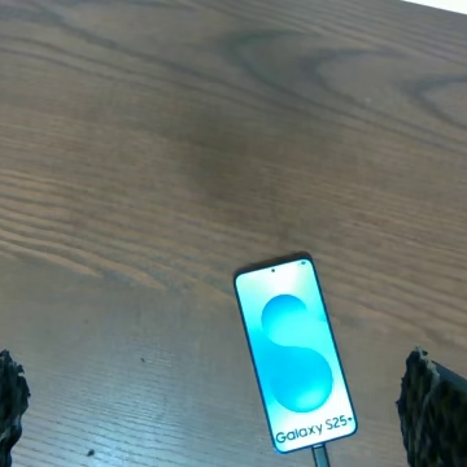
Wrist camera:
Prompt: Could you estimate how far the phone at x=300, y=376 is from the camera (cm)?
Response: 36.4 cm

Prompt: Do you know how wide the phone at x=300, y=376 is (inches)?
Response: 2.9 in

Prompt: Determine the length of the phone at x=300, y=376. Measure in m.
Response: 0.164 m

